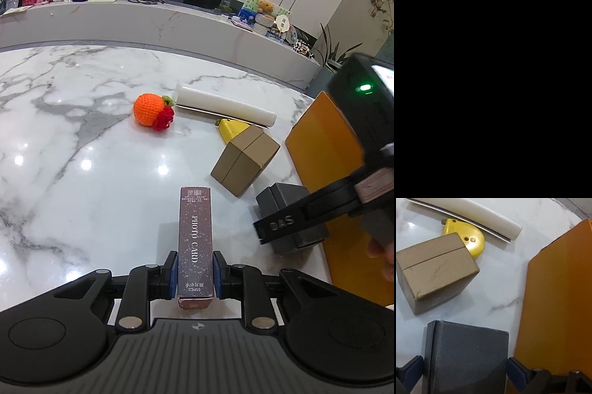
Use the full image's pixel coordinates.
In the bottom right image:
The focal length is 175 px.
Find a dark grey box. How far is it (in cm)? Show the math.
Location: (468, 348)
Edges: (424, 362), (505, 366)
Apparent span = sqrt((505 - 424)^2 + (366 - 362)^2) = 81 px
Actual span: about 6.3 cm
Depth = focal length * actual span / apparent span = 175 * 6.3 / 81 = 13.6 cm
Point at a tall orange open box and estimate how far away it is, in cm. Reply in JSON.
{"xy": [561, 301], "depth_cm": 14.7}
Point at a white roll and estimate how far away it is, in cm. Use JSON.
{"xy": [462, 206], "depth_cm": 19.1}
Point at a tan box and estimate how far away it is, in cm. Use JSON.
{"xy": [436, 271], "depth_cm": 12.8}
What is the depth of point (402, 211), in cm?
18.5
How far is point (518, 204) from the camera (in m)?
0.253
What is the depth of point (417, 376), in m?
0.117
